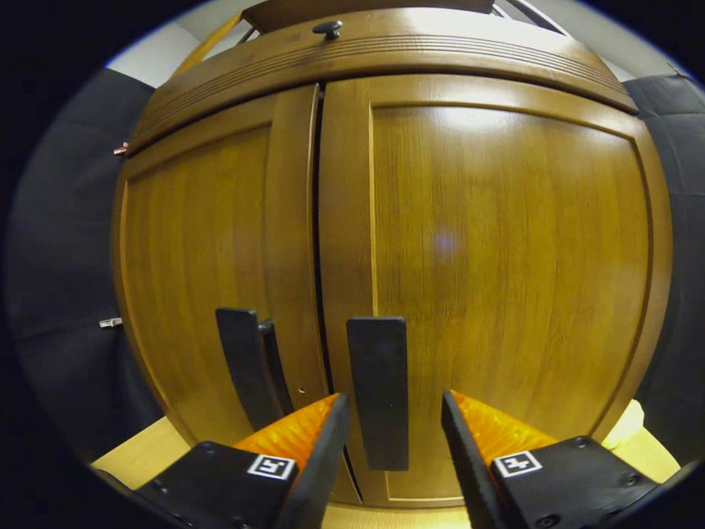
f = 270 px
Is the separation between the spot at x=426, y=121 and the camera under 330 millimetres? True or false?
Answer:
true
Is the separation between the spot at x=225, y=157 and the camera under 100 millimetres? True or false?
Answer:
false
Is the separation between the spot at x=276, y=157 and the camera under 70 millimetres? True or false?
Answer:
false
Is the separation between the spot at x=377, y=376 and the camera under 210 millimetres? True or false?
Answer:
true
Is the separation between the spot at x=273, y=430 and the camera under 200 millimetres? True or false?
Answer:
true
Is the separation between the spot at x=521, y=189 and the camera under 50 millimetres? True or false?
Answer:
false
